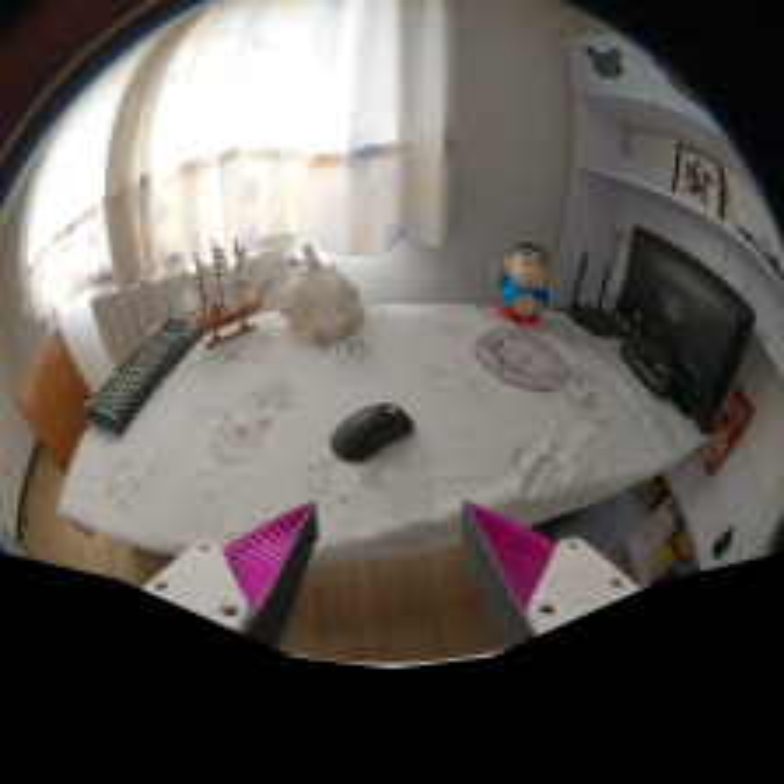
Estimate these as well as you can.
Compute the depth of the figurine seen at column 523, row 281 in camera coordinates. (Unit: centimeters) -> 66.4cm
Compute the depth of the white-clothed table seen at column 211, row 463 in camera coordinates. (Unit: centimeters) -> 37.2cm
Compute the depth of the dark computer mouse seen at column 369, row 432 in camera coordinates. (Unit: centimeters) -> 42.0cm
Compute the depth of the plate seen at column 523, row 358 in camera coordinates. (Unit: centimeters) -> 63.2cm
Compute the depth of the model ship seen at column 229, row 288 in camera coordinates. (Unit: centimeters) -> 56.1cm
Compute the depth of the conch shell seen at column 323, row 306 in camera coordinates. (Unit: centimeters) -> 59.2cm
